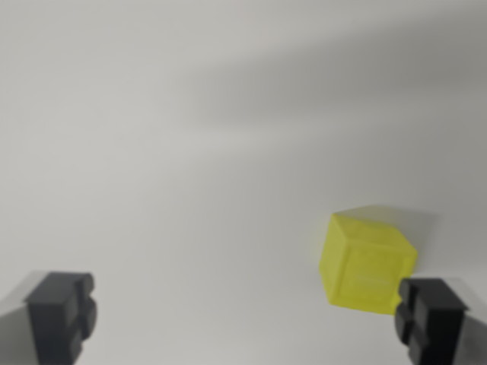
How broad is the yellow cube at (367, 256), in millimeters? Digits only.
72
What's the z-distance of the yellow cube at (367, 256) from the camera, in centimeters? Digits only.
28.5
